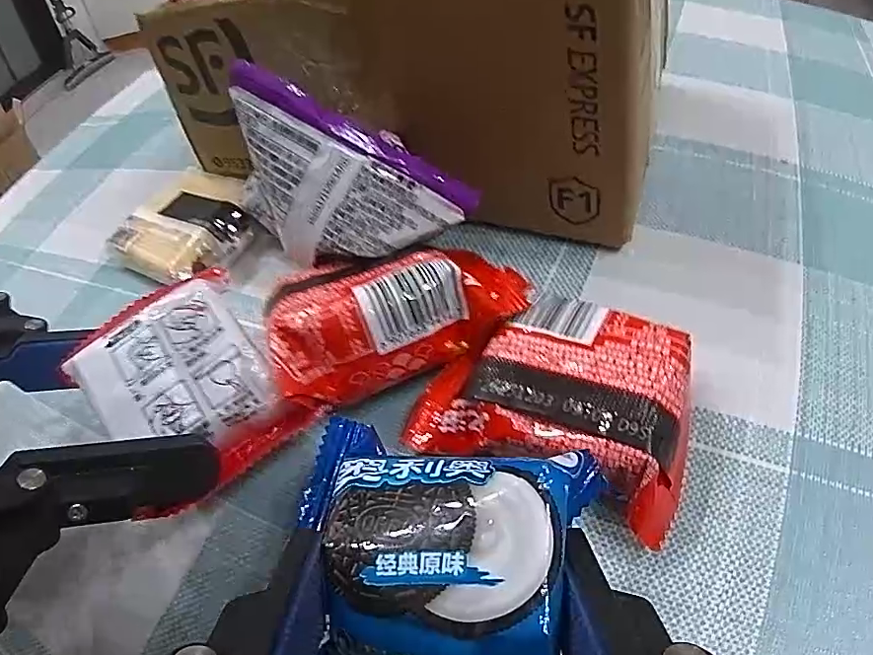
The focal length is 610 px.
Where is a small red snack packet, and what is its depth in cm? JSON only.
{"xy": [569, 376], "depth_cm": 15.9}
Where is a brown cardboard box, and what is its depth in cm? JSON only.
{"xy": [498, 33], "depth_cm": 17.0}
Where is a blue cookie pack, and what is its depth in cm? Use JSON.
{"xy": [438, 553], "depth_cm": 10.9}
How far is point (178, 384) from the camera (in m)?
0.15
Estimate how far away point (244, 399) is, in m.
0.16
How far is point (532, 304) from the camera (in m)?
0.18
